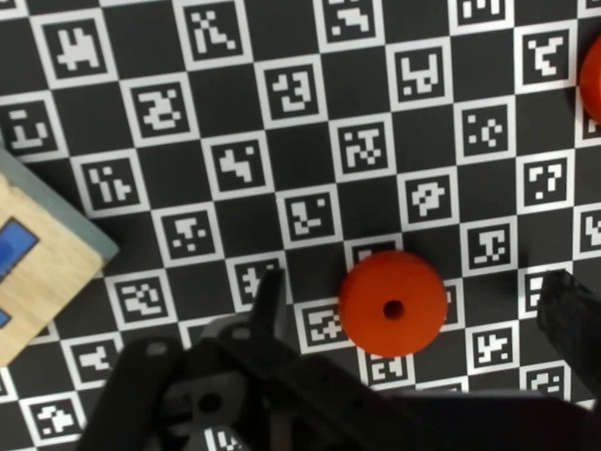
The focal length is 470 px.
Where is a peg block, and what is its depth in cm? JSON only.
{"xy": [4, 242], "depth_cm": 13.6}
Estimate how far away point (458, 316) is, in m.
0.171
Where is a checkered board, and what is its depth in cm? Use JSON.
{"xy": [295, 128], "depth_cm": 14.8}
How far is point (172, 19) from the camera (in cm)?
13.7
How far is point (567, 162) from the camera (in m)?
0.159
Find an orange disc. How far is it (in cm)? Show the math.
Location: (393, 291)
Edges: (339, 304), (447, 304)
Size in the image = 447 - 339 = 108 px
True size ≈ 3.6 cm
Depth = focal length * true size / size in the image = 470 * 3.6 / 108 = 15.7 cm
